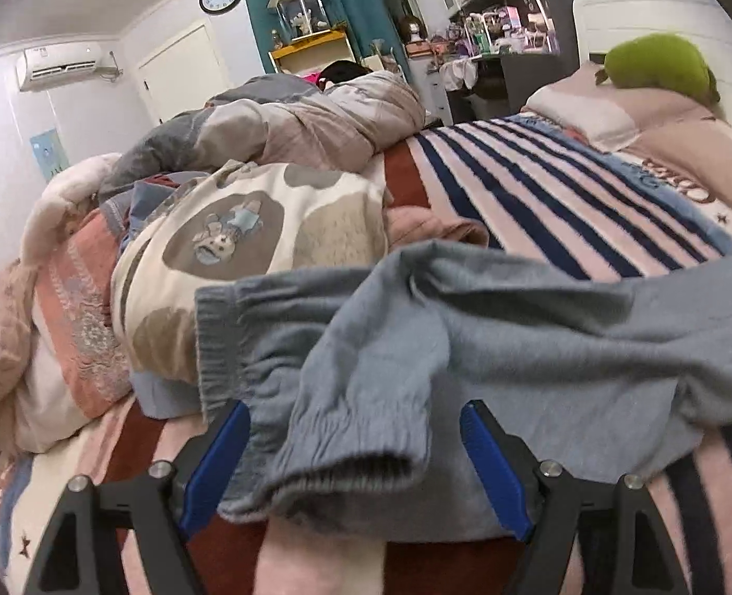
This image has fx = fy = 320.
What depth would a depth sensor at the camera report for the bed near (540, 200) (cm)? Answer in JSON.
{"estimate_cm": 42.2}

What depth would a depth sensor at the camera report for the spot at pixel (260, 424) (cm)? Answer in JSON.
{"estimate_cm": 14.8}

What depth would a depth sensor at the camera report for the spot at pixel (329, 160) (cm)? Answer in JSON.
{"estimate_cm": 57.9}

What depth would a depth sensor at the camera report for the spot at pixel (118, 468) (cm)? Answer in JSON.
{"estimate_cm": 20.5}

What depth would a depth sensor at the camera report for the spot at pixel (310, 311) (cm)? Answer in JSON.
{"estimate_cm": 17.4}

